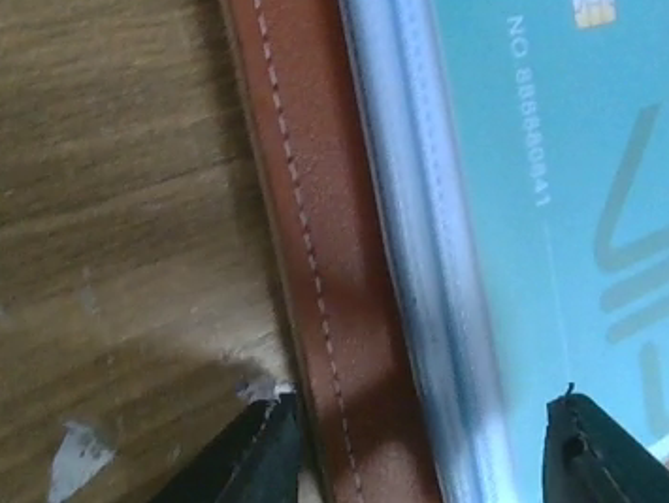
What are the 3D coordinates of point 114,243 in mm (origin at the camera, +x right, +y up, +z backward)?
(-25, 1, -89)

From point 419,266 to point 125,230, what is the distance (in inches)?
1.41

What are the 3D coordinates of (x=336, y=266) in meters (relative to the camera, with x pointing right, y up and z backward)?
(0.000, -0.002, -0.095)

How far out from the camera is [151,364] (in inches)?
3.66

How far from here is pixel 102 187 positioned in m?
0.087

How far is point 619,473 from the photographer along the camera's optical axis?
70 mm

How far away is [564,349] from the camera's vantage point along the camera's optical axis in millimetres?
109

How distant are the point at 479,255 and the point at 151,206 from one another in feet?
0.139

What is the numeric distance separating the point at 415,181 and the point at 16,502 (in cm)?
5.8

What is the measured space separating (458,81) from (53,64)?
0.048m

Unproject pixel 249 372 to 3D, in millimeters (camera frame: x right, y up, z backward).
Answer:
(-11, -15, -99)

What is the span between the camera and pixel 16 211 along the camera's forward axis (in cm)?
8.3

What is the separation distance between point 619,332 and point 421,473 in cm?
3.8

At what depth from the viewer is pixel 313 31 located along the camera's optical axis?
87 mm

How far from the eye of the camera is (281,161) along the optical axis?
0.293 ft

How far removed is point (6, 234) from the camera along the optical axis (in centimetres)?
8.3

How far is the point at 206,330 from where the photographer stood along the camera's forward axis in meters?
0.095

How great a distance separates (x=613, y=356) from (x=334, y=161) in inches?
2.23
